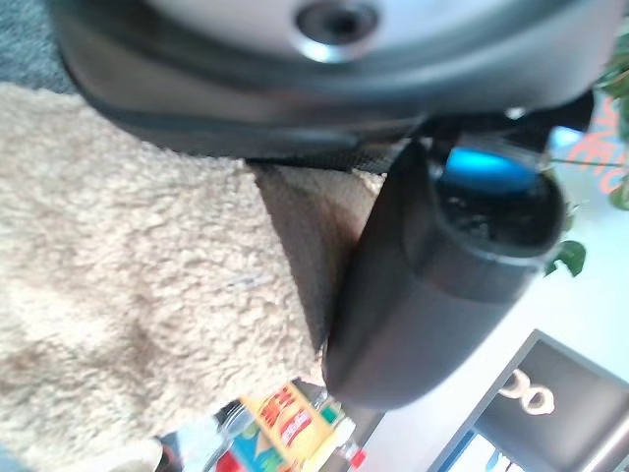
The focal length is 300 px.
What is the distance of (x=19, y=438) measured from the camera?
6.0cm

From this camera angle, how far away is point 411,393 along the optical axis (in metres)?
0.076

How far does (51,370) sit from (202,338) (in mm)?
37

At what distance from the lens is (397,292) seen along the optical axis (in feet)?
0.197

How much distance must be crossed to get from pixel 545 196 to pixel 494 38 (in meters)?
0.027

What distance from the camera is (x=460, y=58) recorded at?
43 millimetres

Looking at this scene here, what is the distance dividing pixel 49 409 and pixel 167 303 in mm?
35

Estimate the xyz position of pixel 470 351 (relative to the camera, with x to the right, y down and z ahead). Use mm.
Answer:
(30, 22, 64)

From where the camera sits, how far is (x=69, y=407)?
0.065 m

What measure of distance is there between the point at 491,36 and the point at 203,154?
0.058 m

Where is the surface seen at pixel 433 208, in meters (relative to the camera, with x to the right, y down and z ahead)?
(0.018, -0.007, 0.050)

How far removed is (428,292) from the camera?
5.6 centimetres

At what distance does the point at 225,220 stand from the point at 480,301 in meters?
0.054

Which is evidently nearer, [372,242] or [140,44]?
[140,44]

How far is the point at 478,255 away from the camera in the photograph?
48 mm

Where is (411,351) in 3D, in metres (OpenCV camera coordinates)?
(0.018, 0.023, 0.066)

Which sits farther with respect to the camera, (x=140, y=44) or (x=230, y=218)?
(x=230, y=218)

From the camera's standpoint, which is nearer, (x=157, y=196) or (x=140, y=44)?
(x=140, y=44)

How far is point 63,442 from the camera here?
0.207 feet

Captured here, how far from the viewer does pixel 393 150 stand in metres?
0.070

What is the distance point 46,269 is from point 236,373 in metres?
0.049
